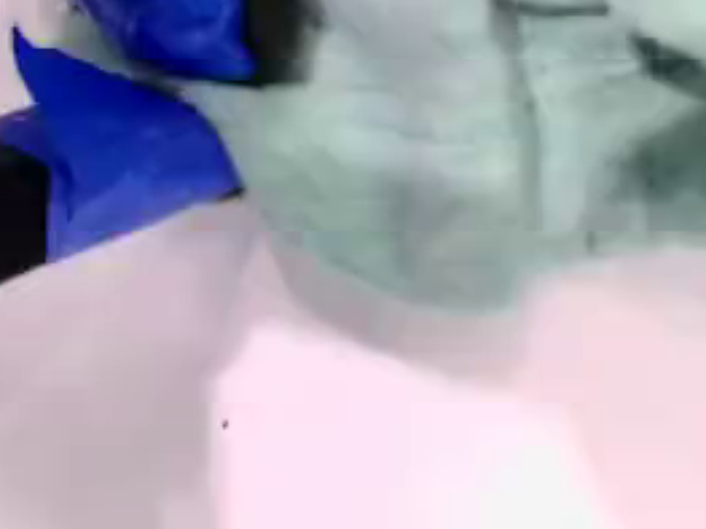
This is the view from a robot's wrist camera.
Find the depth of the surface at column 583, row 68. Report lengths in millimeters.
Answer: Approx. 93 millimeters
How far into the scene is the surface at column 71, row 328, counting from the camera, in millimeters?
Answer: Approx. 146 millimeters
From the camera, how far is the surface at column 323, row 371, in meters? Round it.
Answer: Approx. 0.13 meters
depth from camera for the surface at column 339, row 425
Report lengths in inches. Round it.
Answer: Approx. 5 inches
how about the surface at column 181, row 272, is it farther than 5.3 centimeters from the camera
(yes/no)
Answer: Yes
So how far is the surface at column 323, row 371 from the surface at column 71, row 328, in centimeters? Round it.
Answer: Approx. 4 centimeters
